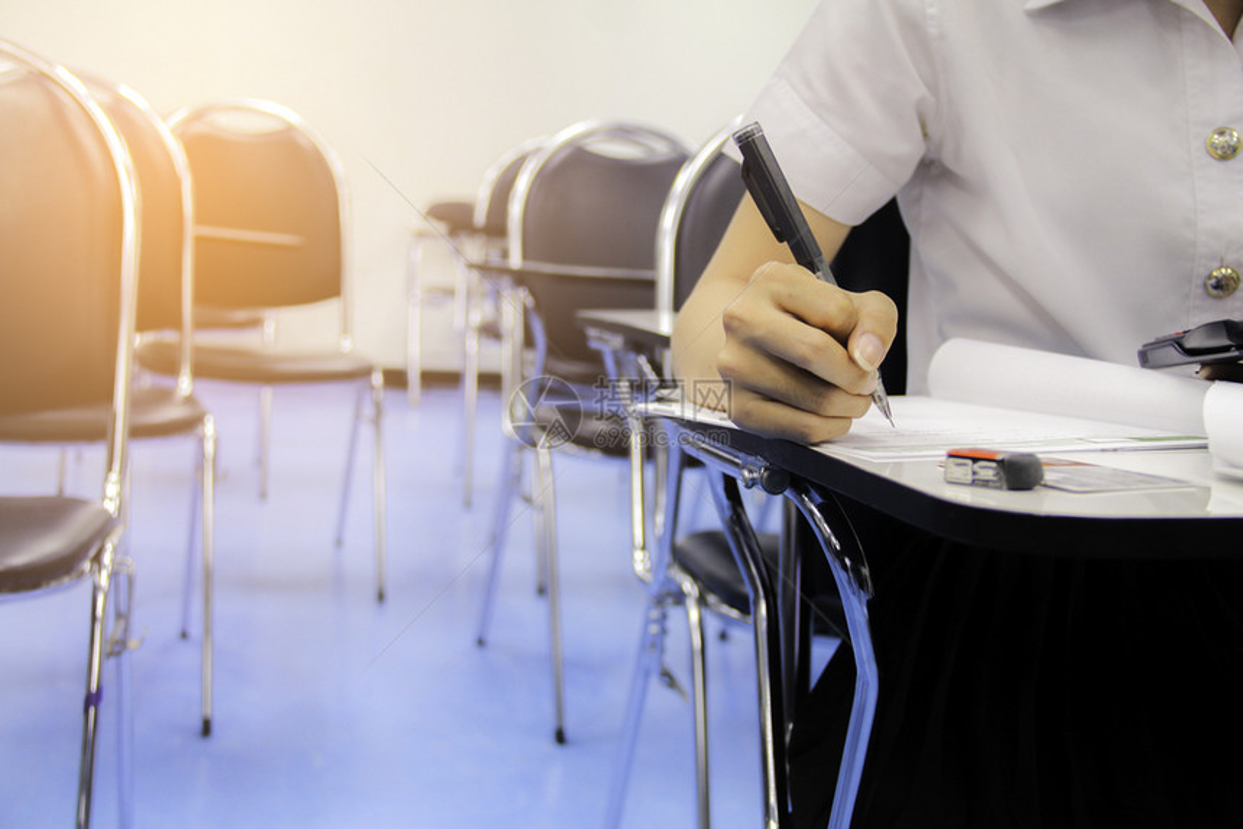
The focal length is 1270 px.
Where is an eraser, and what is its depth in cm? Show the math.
Pixel: (993, 468)
Edges: (945, 465), (1044, 472)
Apparent size = √((1044 - 945)² + (472 - 465)²) = 99 px
Actual size ≈ 3.9 cm
Distance = focal length × actual size / apparent size = 1270 × 3.9 / 99 = 50.0 cm
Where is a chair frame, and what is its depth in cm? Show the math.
Pixel: (207, 425)
Edges: (132, 90), (207, 731)
Apparent size = √((207 - 132)² + (731 - 90)²) = 645 px
Actual size ≈ 69.4 cm
Distance = focal length × actual size / apparent size = 1270 × 69.4 / 645 = 136.6 cm
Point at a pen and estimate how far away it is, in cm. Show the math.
Pixel: (786, 218)
Edges: (740, 129), (891, 423)
Apparent size = √((891 - 740)² + (423 - 129)²) = 331 px
Actual size ≈ 15.6 cm
Distance = focal length × actual size / apparent size = 1270 × 15.6 / 331 = 59.9 cm
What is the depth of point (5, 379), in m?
1.020
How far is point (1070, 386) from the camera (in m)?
0.655
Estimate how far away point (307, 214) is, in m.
1.941
